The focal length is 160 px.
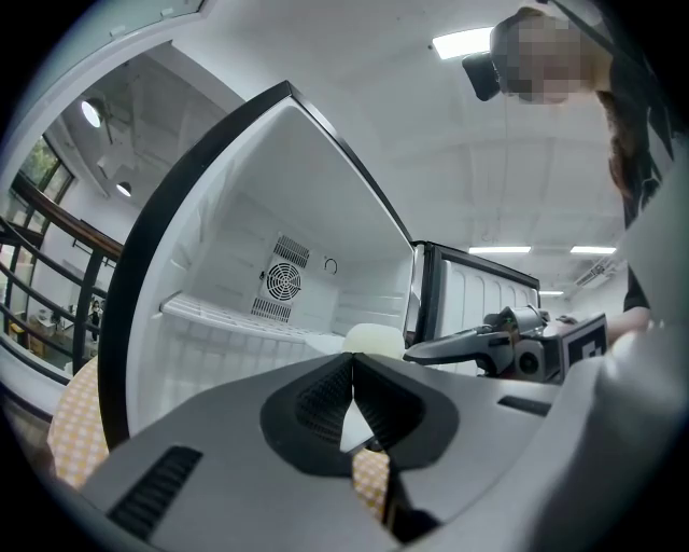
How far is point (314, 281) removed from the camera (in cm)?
41.1

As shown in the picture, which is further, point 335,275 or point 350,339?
point 335,275

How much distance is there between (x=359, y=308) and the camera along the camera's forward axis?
0.406 meters

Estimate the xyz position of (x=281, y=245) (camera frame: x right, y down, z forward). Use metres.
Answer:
(-0.145, -0.068, 0.344)

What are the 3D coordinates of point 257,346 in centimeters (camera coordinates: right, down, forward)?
(-18.3, 14.6, 29.7)

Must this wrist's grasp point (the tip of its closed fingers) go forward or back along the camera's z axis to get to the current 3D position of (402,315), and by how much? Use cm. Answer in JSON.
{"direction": "forward", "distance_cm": 22.5}

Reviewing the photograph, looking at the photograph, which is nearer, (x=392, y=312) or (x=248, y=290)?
(x=248, y=290)

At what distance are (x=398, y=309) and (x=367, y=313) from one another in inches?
3.11

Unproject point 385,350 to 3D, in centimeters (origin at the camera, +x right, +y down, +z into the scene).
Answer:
(4.3, 8.2, 16.5)

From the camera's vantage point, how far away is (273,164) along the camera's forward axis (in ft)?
0.688

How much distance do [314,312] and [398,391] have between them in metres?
0.362

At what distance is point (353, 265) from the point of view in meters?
0.469

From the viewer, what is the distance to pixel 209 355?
0.733 ft

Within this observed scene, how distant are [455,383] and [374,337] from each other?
11.4 cm

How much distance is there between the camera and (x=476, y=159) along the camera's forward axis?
1619 mm

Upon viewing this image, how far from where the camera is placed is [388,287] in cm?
37.9

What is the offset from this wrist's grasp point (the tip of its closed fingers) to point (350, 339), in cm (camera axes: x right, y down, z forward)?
(-0.4, 1.6, 6.3)

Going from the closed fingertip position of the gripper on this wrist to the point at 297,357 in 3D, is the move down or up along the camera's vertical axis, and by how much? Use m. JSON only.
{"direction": "down", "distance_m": 0.147}

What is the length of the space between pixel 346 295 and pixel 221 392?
399mm

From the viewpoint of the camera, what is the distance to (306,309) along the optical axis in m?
0.390

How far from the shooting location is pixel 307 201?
0.930 ft

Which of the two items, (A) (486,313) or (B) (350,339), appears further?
(A) (486,313)

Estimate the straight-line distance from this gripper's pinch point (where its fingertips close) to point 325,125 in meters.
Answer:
0.251

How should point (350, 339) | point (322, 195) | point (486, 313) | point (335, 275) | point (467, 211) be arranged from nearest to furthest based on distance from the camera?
point (350, 339) < point (322, 195) < point (486, 313) < point (335, 275) < point (467, 211)

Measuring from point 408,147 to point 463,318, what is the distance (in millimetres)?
2470

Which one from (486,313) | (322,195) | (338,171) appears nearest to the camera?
(338,171)

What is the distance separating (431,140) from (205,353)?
275.5cm
